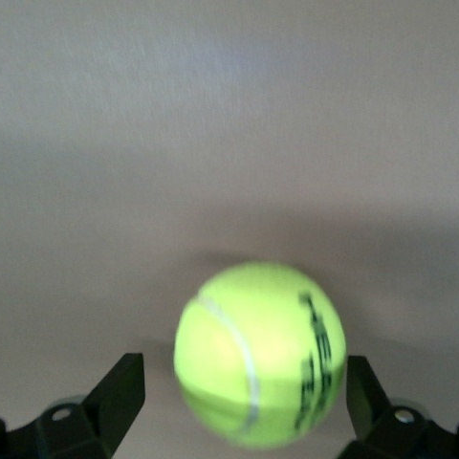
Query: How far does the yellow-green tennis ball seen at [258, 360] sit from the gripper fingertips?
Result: The yellow-green tennis ball seen at [258, 360] is 0.046m away.
